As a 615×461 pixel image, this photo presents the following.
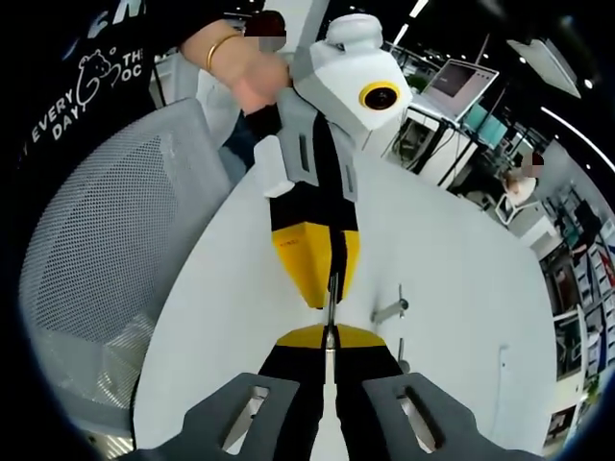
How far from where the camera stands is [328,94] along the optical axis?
0.105m

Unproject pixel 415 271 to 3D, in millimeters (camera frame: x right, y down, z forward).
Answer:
(152, 58, 299)

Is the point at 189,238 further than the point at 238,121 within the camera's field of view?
No

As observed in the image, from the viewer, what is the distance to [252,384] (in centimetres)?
4.9

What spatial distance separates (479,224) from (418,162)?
413 mm

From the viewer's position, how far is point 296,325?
20.9cm

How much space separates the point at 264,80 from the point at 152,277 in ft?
0.839

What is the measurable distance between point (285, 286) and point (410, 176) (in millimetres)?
424

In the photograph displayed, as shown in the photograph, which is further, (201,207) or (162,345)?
(201,207)

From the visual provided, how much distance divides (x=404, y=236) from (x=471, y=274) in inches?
7.20

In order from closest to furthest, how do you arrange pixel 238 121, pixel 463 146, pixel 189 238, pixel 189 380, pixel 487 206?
pixel 189 380
pixel 189 238
pixel 238 121
pixel 463 146
pixel 487 206

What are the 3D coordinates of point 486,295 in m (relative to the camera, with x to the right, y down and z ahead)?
(0.351, 0.128, 0.311)

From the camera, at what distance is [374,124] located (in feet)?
0.442

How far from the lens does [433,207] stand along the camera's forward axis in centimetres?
42.4

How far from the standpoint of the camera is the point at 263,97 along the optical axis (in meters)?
0.121

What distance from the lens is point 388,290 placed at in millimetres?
266

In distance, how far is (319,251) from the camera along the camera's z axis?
10.1 centimetres

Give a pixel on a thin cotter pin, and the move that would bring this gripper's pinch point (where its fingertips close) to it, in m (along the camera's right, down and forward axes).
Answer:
(333, 289), offset (0.004, -0.029, -0.007)

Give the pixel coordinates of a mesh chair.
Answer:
[97, 289]
